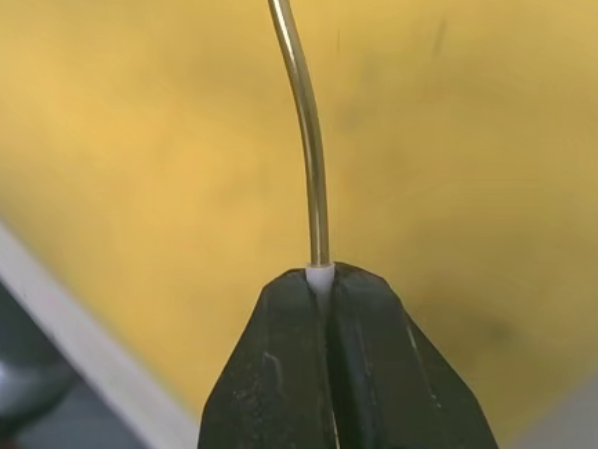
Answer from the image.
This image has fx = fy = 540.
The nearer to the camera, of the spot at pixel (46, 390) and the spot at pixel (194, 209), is the spot at pixel (194, 209).
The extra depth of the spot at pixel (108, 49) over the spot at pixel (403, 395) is 87 mm.
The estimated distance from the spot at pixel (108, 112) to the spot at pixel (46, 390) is 239 mm.
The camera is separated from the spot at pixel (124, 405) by 164 mm.
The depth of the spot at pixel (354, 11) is 144 mm.
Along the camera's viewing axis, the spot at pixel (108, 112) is 152 mm out.
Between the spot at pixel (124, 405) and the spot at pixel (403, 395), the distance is 126 mm.
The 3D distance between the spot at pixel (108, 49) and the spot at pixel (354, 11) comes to 69 mm.
